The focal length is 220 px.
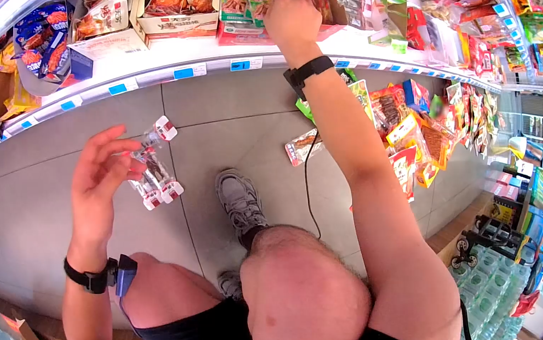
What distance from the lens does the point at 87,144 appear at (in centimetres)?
19.6

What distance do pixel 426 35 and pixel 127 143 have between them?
859mm

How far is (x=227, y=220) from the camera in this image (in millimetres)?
648

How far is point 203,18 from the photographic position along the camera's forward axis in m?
0.329

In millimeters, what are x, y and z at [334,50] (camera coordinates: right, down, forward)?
(187, -338, 539)

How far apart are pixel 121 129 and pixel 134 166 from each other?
0.189ft

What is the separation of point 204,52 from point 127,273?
476mm

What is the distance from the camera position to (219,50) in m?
0.449

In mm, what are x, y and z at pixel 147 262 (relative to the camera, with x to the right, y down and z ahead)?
(-244, 189, 357)

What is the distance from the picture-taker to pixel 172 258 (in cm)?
62.6

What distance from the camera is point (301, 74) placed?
1.065 feet

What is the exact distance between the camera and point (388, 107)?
2.415 ft

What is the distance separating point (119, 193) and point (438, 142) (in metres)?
1.217

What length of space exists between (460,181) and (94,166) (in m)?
1.782

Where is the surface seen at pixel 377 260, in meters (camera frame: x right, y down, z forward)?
(0.130, 0.110, 0.228)

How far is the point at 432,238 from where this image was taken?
3.567ft

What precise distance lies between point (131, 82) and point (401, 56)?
87.2 centimetres

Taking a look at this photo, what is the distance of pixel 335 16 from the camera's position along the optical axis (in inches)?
16.49
